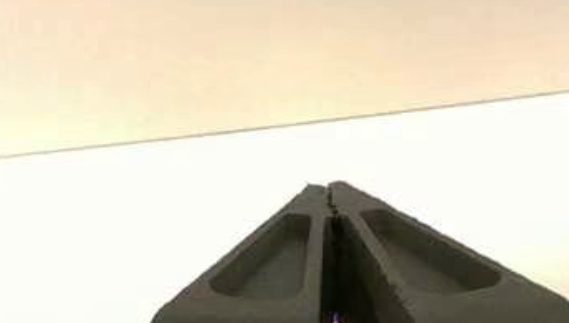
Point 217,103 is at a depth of 71.3 cm.
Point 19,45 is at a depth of 64.9 cm.
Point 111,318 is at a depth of 57.6 cm.
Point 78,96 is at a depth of 69.1 cm.
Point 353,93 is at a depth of 72.3 cm.
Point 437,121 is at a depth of 72.9 cm.
